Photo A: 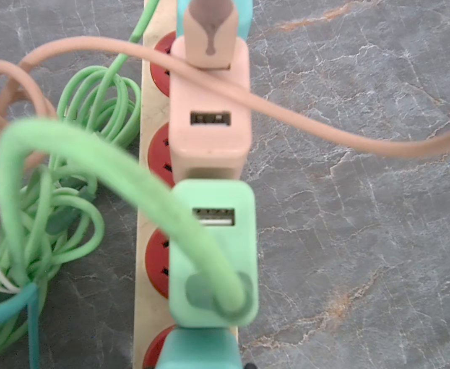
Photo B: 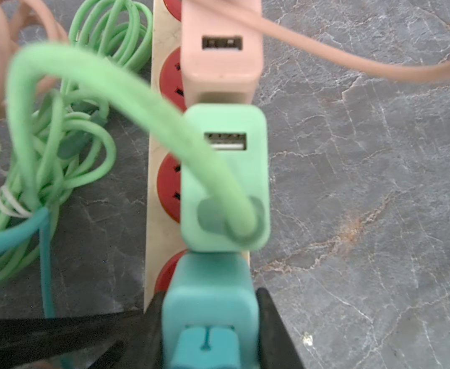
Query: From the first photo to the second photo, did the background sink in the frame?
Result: no
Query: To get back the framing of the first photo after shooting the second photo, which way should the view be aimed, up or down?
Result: up
